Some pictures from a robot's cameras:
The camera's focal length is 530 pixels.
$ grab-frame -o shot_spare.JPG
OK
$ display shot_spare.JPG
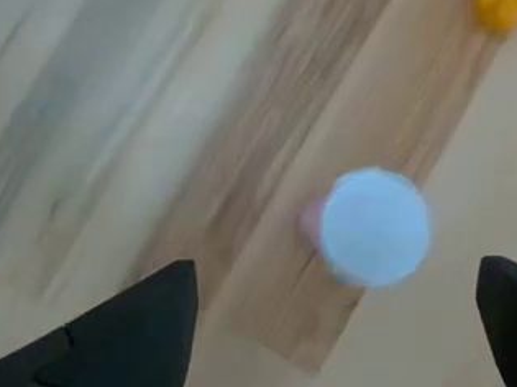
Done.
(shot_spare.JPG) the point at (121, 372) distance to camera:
7.1 cm
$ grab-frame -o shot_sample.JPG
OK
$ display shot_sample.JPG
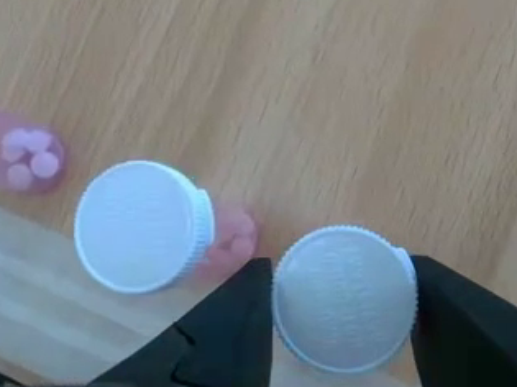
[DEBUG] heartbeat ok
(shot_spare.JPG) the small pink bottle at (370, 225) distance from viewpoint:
12.5 cm
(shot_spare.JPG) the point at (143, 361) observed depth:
7.8 cm
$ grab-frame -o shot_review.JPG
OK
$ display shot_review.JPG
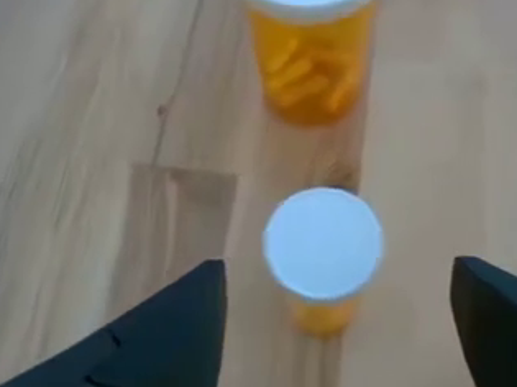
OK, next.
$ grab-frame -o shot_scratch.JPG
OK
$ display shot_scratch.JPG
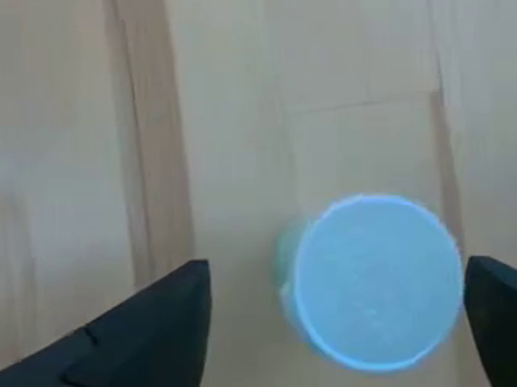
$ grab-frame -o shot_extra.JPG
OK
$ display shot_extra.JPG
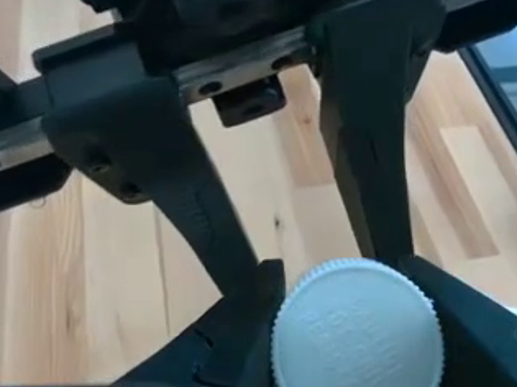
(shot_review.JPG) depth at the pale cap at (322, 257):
12.0 cm
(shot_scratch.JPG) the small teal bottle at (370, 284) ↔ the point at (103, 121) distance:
8.7 cm
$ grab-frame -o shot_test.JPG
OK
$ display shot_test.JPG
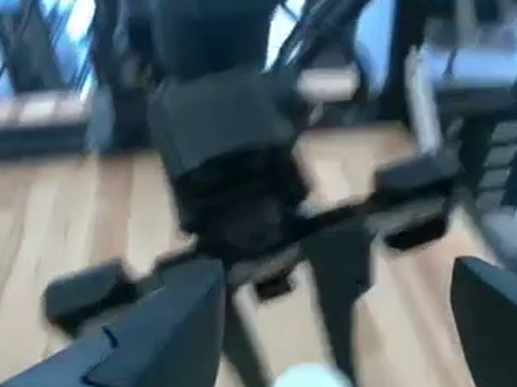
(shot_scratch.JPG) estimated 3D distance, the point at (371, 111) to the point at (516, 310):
7.1 cm
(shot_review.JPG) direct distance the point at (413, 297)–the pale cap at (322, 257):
6.9 cm
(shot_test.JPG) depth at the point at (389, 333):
45.4 cm
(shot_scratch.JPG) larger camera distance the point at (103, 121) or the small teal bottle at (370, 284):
the point at (103, 121)
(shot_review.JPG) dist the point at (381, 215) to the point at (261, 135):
5.5 cm
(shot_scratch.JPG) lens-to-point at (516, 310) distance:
8.3 cm
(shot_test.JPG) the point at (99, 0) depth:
58.0 cm
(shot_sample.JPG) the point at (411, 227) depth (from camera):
15.6 cm
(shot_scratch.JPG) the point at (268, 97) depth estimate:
13.8 cm
